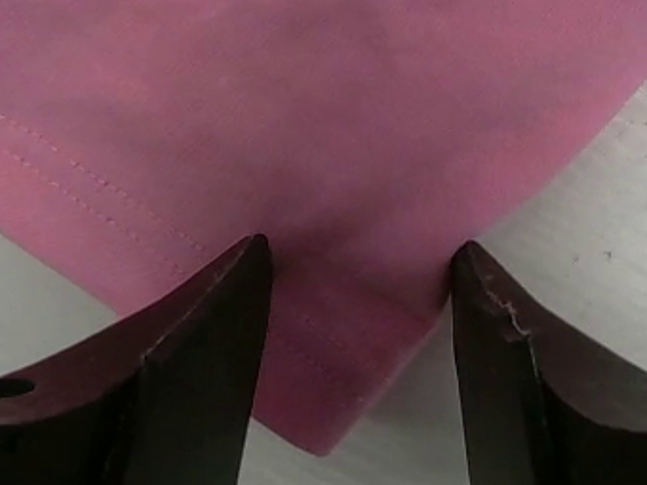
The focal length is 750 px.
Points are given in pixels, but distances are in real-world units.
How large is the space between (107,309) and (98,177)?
32mm

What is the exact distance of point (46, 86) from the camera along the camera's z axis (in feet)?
0.495

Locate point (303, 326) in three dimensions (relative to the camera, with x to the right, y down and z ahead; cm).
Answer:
(-0.4, 1.7, 16.0)

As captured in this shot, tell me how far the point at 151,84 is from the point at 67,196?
32 millimetres

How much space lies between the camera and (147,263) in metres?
0.161

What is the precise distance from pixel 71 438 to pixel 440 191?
93mm

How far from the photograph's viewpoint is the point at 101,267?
163mm

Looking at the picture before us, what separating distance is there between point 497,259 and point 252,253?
0.157 feet

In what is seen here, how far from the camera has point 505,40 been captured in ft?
0.417

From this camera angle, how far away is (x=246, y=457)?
0.177 m

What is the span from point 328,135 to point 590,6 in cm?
5.3

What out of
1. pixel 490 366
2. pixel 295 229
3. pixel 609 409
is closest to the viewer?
pixel 609 409

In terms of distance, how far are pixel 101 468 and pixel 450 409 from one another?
107mm

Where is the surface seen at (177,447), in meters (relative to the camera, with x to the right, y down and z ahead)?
(-0.017, 0.024, 0.091)

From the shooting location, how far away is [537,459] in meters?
0.072

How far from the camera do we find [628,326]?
0.145 metres

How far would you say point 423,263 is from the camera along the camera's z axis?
0.484ft

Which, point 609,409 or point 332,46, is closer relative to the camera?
point 609,409

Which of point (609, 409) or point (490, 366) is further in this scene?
point (490, 366)

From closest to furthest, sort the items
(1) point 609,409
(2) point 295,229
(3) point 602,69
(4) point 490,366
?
(1) point 609,409 < (4) point 490,366 < (3) point 602,69 < (2) point 295,229

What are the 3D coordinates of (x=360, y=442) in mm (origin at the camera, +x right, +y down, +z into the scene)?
(9, 44, 170)

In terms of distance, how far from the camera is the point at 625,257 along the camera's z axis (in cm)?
14.0
